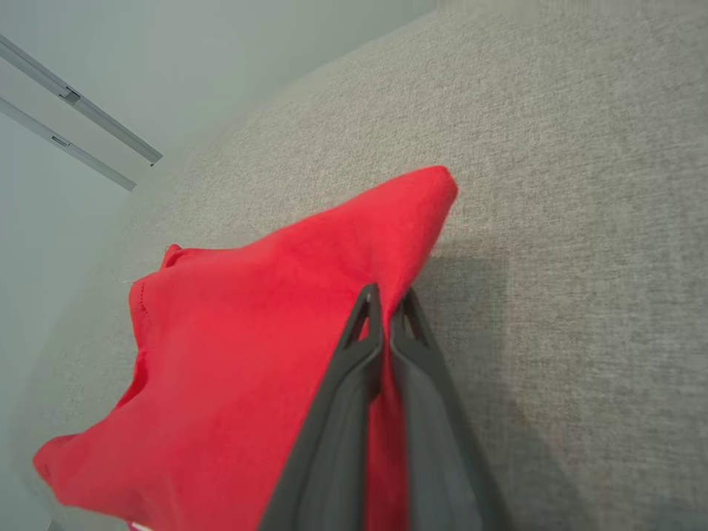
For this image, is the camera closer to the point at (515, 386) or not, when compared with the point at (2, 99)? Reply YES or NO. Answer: YES
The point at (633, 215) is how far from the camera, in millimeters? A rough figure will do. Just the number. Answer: 120
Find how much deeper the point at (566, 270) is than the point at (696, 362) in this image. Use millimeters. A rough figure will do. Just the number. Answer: 30
